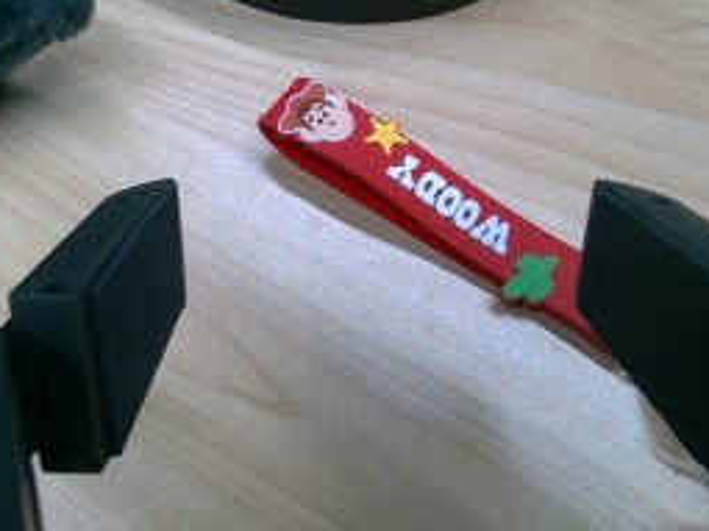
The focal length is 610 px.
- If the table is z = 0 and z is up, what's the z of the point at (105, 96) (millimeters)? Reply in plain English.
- Relative to the table, the height of the point at (105, 96) is 0 mm.
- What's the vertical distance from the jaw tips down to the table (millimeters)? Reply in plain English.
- The tool tip's height over the table is 30 mm.
